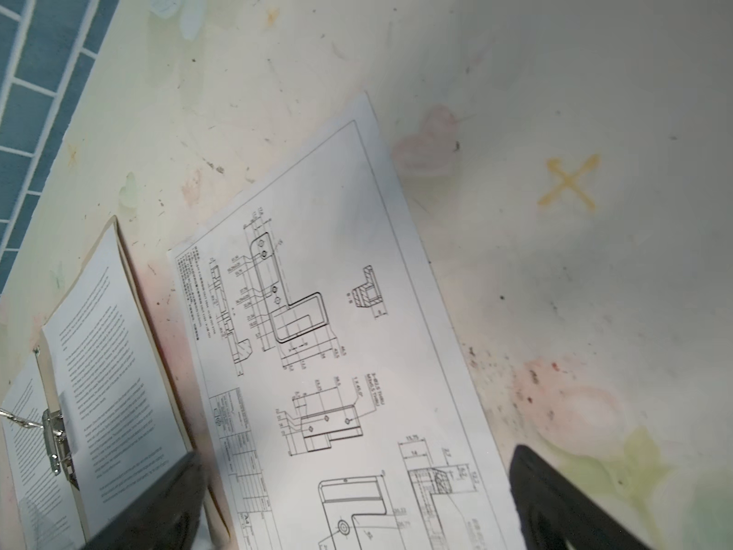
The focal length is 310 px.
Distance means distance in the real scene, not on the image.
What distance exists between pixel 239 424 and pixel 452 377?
16.6cm

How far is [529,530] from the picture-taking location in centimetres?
8.2

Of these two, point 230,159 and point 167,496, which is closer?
point 167,496

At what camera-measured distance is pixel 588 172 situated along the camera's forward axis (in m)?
0.133

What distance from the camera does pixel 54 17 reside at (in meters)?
0.308

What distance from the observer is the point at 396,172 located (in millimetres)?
172

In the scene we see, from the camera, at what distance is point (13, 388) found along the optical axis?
0.451m

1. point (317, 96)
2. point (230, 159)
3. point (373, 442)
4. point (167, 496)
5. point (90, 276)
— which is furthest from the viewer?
point (90, 276)

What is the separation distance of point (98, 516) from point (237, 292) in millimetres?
334

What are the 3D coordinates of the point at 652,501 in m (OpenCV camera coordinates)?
(0.111, 0.082, 0.122)

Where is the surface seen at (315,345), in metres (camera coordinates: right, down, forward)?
(-0.033, 0.043, 0.194)

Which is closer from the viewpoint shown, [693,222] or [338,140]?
[693,222]

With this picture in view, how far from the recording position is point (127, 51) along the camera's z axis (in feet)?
0.973

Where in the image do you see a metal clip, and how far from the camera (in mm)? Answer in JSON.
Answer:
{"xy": [58, 442], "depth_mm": 347}

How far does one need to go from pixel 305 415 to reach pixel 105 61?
0.390 meters

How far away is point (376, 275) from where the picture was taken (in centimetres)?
17.6

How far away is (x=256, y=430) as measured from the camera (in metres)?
0.218

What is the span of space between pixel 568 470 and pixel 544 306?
0.066 metres
